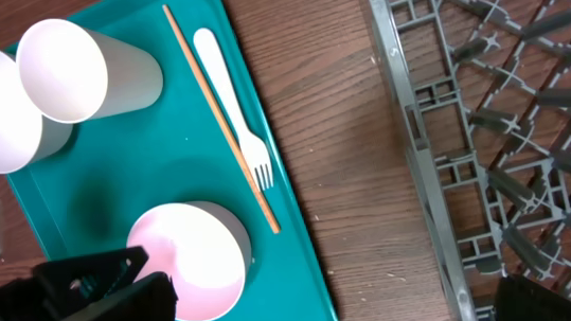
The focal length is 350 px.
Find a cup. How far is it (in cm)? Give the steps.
Location: (91, 77)
Endpoints: (69, 123), (102, 35)
Span in the image = sqrt((102 - 69)^2 + (123 - 35)^2) = 94 px
Actual span ≈ 7.3 cm
Distance = focal length * actual span / span in the image = 350 * 7.3 / 94 = 27.2 cm
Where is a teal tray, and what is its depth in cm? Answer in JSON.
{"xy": [143, 158], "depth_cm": 35.4}
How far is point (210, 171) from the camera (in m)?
0.345
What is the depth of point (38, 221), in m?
0.380
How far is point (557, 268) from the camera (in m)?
0.307
